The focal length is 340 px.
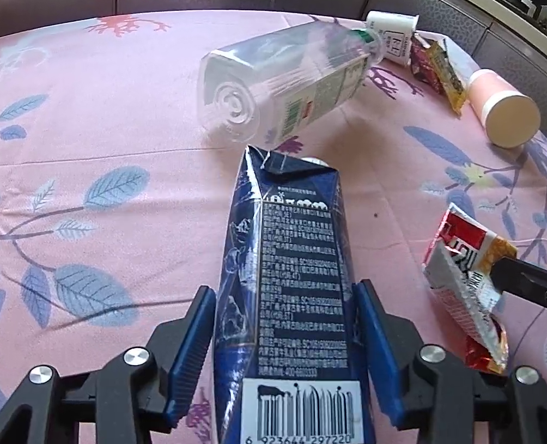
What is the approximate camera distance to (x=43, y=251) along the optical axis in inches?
5.73

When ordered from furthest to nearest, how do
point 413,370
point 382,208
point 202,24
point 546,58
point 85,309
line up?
point 546,58, point 202,24, point 382,208, point 85,309, point 413,370

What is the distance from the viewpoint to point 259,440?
2.86 inches

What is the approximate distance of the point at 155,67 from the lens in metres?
0.258

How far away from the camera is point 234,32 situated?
0.327 m

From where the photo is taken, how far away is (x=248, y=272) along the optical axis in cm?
10.3

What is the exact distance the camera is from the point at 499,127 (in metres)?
0.284

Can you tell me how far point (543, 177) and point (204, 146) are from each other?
354mm

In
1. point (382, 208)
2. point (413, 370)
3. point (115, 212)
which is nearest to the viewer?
point (413, 370)

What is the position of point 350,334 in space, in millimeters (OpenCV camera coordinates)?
(23, 34, 95)

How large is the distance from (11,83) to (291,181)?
286mm

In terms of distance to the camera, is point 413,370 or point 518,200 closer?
point 413,370

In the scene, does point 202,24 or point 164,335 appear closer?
point 164,335

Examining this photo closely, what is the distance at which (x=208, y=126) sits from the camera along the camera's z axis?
0.688 feet

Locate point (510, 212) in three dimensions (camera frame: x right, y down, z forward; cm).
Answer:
(20.6, -0.7, 24.0)

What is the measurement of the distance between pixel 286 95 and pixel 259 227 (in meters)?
0.093

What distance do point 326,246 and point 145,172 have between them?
0.126 m

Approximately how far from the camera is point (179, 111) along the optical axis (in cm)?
22.6

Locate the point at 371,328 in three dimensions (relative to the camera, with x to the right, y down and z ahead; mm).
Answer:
(29, 32, 94)

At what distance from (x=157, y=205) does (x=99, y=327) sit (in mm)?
73

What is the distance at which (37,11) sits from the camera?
372 millimetres

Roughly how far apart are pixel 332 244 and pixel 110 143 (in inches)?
6.38

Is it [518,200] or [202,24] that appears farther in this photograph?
[202,24]
